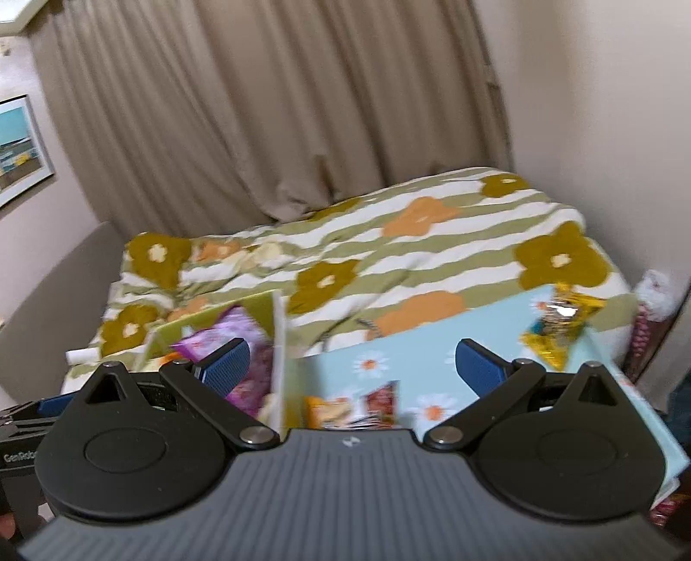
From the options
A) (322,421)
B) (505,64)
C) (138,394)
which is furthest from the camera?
(505,64)

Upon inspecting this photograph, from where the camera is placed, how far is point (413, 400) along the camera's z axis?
1.271 ft

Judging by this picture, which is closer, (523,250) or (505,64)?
(523,250)

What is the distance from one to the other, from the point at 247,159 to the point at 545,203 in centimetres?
117.3

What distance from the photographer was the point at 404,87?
4.082ft

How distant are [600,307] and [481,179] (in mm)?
990

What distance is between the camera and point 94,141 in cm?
116.1

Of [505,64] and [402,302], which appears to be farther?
[505,64]

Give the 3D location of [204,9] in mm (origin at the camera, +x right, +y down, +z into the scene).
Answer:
(-618, -1096, 921)

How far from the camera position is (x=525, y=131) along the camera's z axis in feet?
3.73

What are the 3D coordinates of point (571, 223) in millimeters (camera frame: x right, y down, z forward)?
(641, -130, 765)

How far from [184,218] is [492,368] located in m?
1.70

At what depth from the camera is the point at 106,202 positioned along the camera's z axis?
1.35 meters

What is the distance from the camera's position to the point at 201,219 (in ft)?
5.02

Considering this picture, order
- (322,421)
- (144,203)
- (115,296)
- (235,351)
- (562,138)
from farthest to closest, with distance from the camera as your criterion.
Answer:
(144,203) > (115,296) > (562,138) > (322,421) > (235,351)

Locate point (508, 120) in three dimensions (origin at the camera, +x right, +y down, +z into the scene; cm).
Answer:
(72.8, -68.1, 124.3)

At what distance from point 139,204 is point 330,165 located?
1.02m

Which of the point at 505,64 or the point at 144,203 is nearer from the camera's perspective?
the point at 505,64

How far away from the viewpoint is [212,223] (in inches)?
61.20

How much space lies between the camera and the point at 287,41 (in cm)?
106.7

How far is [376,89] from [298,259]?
82.2 cm

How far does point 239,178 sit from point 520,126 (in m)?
1.29

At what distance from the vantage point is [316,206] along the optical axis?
1.45 m
